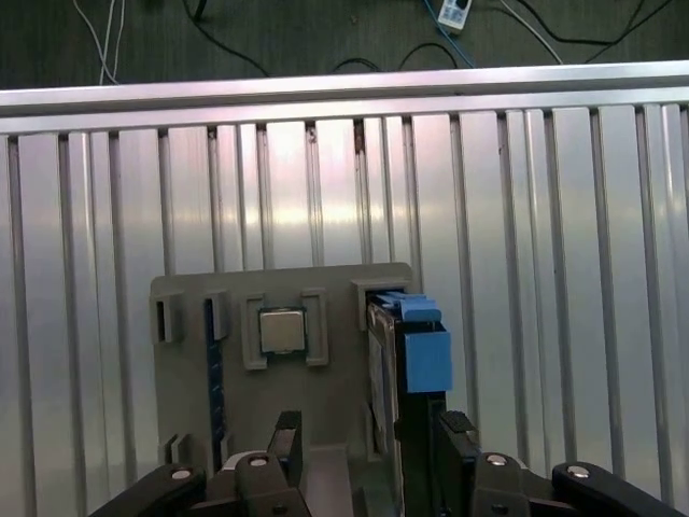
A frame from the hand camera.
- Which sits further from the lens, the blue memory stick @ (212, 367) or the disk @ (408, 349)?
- the blue memory stick
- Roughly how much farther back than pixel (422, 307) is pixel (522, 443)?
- around 16.5 centimetres
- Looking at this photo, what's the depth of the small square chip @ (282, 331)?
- around 32.5 centimetres
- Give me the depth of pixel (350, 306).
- around 33.8 centimetres
